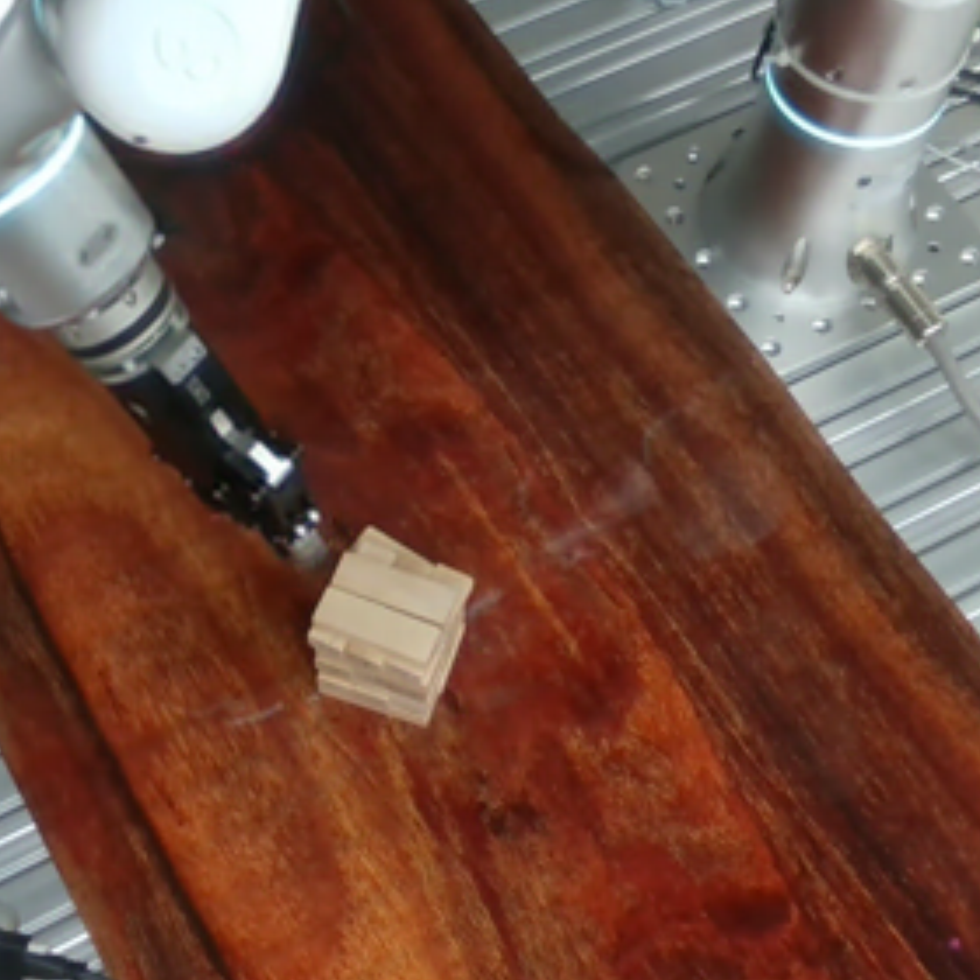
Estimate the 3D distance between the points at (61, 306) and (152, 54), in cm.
20.2
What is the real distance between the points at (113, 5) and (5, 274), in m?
0.21
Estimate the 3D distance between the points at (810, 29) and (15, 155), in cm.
52.0
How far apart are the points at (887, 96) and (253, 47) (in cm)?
50.9
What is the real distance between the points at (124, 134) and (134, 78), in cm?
2.8
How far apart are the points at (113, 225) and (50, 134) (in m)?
0.06
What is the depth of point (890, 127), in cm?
106.4
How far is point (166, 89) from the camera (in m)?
0.69
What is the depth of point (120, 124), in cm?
69.3
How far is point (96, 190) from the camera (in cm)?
82.8
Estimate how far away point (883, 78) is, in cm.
102.3
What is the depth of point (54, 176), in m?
0.81
